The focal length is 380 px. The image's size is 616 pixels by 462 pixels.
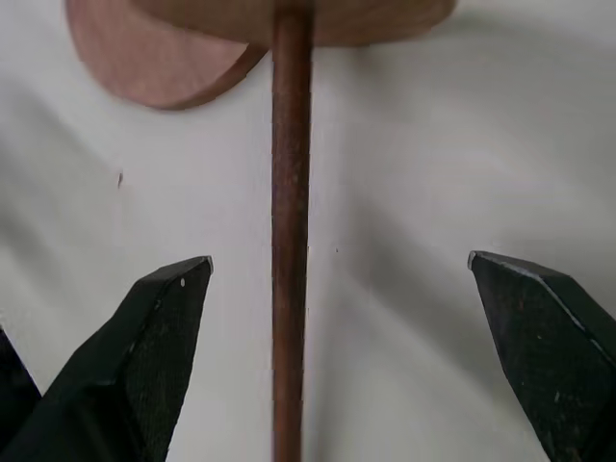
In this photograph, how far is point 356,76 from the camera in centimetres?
13.3

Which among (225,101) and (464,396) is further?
(225,101)

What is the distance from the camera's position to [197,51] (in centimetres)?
15.8

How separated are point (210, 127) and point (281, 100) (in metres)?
0.088

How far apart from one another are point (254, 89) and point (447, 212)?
0.304 feet

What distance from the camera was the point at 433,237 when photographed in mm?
129

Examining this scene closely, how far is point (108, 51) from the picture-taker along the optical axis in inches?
7.14

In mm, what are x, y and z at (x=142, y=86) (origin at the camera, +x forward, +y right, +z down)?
(174, -74, -67)

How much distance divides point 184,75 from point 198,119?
0.020m

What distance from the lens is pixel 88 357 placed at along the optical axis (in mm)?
59

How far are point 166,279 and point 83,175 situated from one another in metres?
0.168

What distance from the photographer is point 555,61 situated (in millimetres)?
112

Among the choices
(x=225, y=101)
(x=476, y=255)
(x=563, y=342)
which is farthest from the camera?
(x=225, y=101)

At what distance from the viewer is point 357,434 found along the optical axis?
144 mm

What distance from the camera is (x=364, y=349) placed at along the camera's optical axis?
0.464ft

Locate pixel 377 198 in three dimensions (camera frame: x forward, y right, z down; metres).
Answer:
(0.135, 0.027, -0.011)

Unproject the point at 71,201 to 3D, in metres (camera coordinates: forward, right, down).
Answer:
(0.215, -0.132, -0.017)

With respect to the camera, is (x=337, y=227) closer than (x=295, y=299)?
No

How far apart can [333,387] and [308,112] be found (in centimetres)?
10.5

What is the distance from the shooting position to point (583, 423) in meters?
0.061

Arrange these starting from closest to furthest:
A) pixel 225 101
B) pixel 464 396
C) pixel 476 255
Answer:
1. pixel 476 255
2. pixel 464 396
3. pixel 225 101

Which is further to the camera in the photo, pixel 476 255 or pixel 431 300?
pixel 431 300
